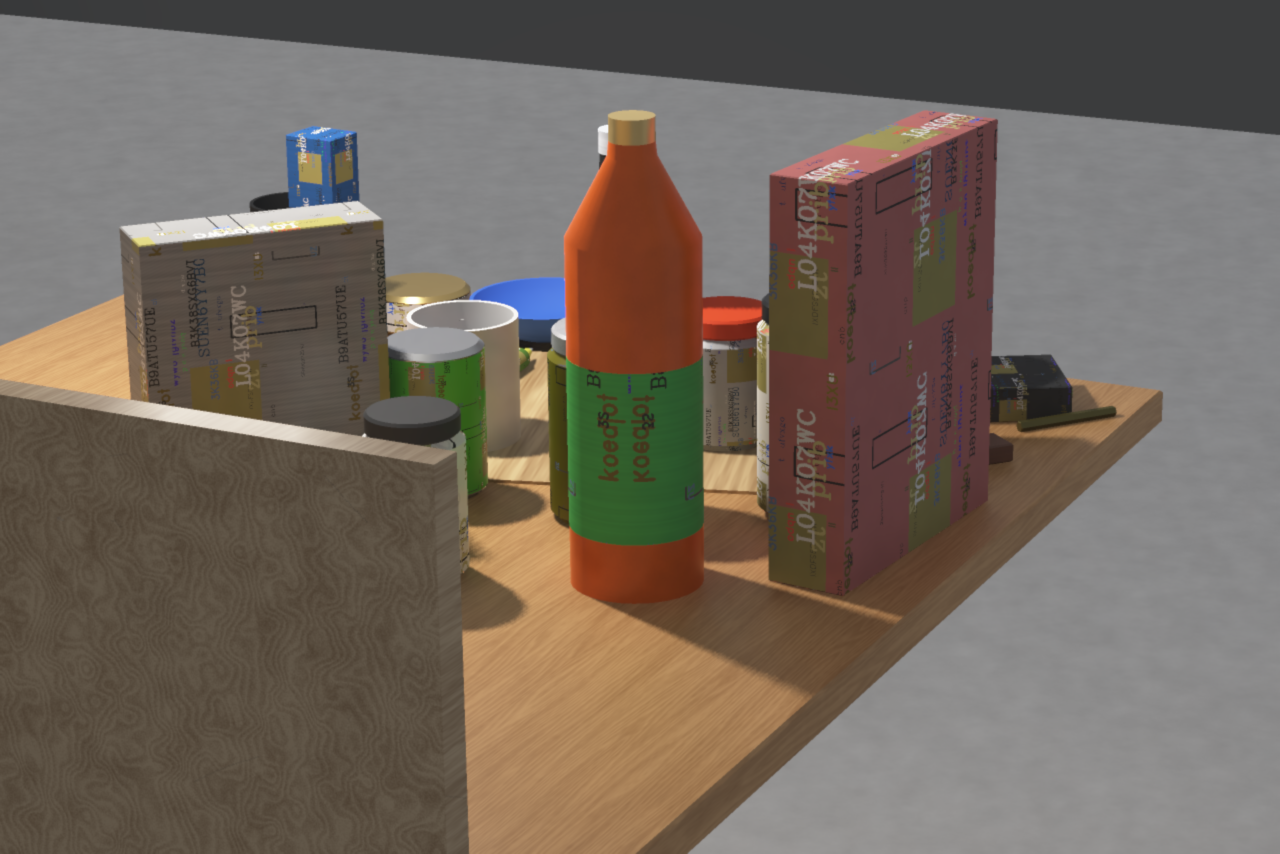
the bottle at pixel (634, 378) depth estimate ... 1.93 m
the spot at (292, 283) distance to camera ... 2.07 m
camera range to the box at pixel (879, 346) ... 1.97 m
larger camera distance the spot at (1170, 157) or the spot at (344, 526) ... the spot at (1170, 157)
